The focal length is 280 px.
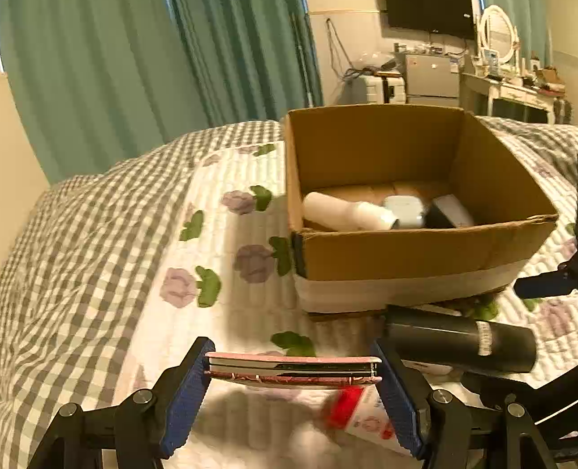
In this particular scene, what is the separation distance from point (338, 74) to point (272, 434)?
219.1 centimetres

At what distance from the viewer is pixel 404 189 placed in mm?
327

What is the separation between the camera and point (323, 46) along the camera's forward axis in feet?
5.558

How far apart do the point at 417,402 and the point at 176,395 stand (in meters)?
0.074

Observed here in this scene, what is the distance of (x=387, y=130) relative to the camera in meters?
0.287

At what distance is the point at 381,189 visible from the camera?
1.082ft

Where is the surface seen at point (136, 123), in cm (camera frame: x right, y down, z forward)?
(-73.5, -56.7, 112.2)

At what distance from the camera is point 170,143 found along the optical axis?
0.559 m

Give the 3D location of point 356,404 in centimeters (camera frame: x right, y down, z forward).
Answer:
(4.1, 9.9, 13.7)

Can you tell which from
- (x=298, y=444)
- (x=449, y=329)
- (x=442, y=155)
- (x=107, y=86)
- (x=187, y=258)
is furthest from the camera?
(x=107, y=86)

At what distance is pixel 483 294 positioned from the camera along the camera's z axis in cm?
21.7

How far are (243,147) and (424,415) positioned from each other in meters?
0.448

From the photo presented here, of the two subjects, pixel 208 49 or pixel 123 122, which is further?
pixel 208 49

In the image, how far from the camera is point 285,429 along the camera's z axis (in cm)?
14.4

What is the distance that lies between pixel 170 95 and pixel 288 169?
5.521 feet

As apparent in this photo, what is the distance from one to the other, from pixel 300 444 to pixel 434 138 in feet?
1.121

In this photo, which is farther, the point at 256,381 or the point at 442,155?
the point at 442,155

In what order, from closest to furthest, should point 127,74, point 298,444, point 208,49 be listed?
point 298,444 < point 127,74 < point 208,49

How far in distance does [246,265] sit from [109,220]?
20.4cm

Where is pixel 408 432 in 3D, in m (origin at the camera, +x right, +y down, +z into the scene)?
(0.036, 0.057, 0.060)

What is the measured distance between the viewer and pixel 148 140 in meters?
1.227

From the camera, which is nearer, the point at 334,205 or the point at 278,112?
the point at 334,205

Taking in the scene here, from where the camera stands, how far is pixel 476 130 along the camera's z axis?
245 millimetres
